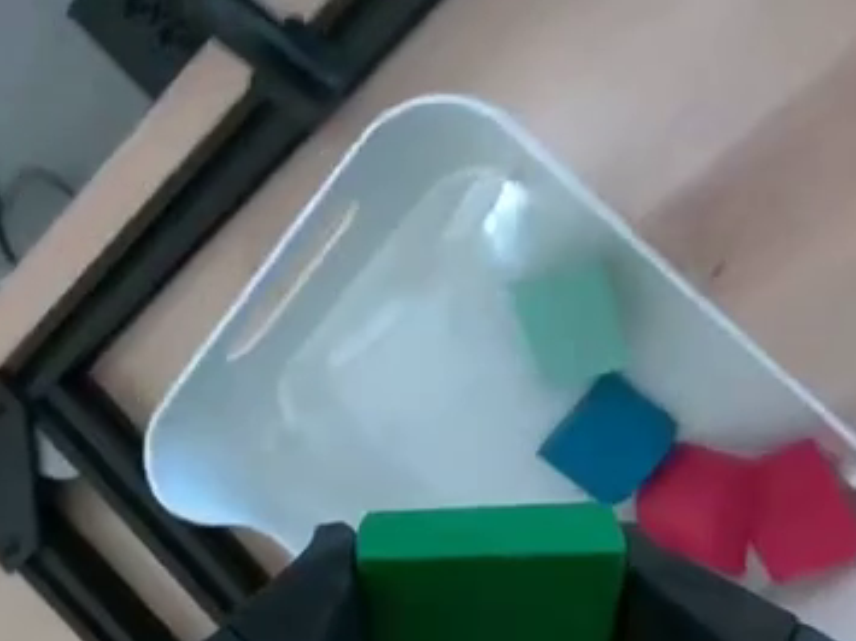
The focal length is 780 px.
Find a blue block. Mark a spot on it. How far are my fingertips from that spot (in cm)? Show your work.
Where the fingertips would meet: at (480, 567), depth ≈ 11.0 cm
Blue block: at (606, 447), depth ≈ 25.5 cm
Forward = object depth - fingertip depth = 25.5 - 11.0 = 14.5 cm
Right of the fingertips ≈ 5.5 cm
Down from the fingertips ≈ -1.4 cm
Total distance = √(forward² + right² + down²) = √(14.5² + 5.5² + (-1.4)²) = 15.6 cm
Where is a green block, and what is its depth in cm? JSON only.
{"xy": [488, 581], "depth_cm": 8.7}
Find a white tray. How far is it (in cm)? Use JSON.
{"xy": [360, 401], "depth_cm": 28.8}
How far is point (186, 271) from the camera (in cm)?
28.0
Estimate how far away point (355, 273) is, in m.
0.272
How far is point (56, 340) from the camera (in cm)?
28.0
